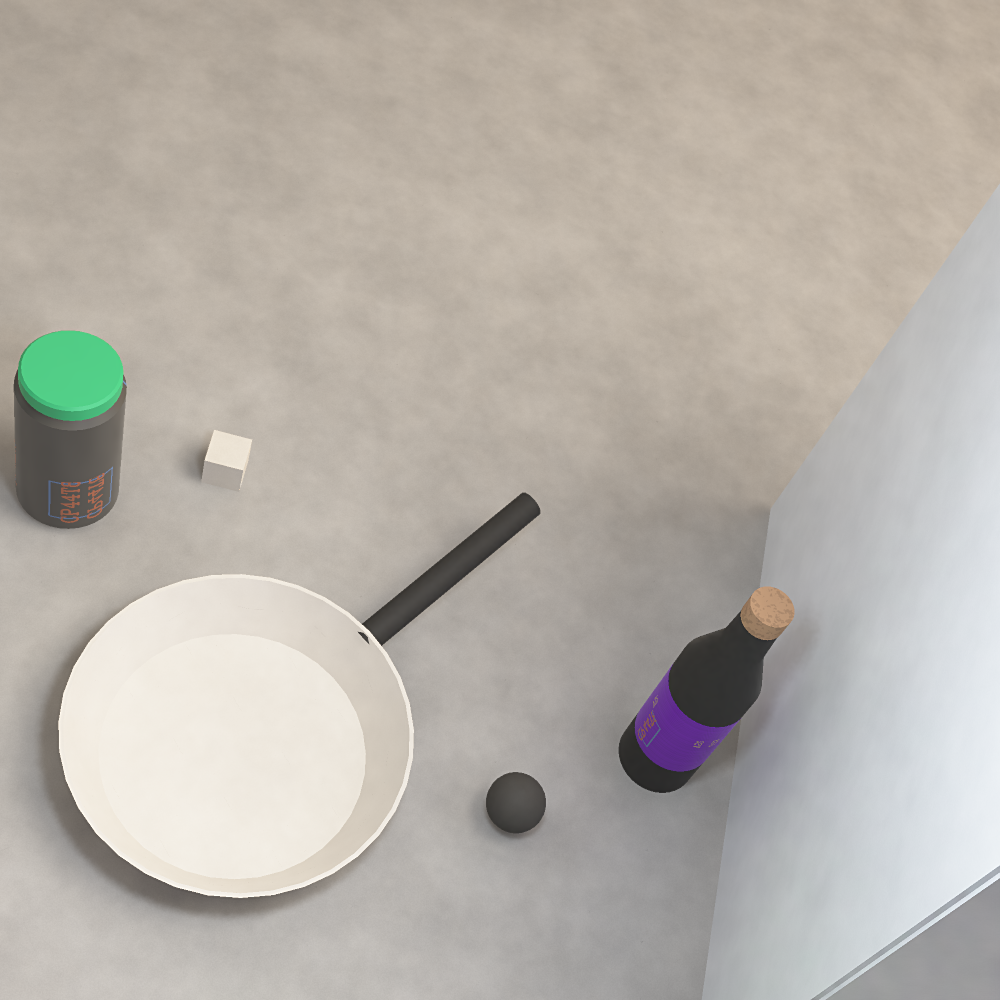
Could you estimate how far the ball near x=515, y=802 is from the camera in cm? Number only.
108.2
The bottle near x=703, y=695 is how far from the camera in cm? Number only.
104.5
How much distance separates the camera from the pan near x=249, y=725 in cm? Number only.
110.5
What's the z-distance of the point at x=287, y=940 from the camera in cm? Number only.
103.2
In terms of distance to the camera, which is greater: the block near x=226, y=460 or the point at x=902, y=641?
block near x=226, y=460
